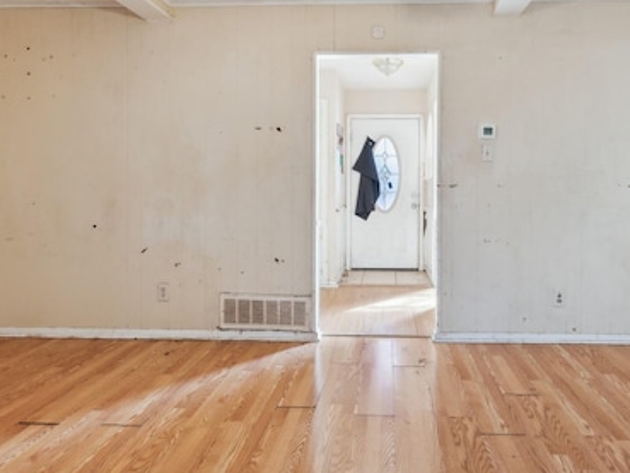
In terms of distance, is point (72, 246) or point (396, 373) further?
point (72, 246)

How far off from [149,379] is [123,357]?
1.51ft

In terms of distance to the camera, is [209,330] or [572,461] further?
[209,330]

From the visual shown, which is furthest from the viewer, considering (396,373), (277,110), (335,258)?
(335,258)

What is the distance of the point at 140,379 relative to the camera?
275 cm

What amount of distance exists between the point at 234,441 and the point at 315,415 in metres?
0.38

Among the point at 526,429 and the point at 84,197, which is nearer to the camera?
the point at 526,429

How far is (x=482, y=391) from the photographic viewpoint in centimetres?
237

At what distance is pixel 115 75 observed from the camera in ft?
11.0

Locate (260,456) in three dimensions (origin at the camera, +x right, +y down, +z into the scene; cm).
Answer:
(-20, 87, 192)

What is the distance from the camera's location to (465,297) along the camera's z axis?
3085mm

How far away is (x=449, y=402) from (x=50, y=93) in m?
3.43

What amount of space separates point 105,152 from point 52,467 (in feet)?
7.11

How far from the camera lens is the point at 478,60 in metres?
2.93

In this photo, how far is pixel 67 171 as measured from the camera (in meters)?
3.49

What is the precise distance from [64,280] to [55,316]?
27 cm

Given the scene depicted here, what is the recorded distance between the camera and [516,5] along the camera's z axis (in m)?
2.70

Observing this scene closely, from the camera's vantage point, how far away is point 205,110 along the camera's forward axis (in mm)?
3296

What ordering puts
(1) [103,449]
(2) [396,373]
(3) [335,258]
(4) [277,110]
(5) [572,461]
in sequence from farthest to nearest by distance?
(3) [335,258], (4) [277,110], (2) [396,373], (1) [103,449], (5) [572,461]

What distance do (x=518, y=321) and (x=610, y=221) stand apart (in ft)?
3.15

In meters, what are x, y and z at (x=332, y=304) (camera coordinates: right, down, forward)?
(0.20, 0.62, 4.26)

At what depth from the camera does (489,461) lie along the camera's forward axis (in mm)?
1770

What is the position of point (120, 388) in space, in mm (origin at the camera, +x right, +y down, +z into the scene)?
(-1017, 802, 2643)
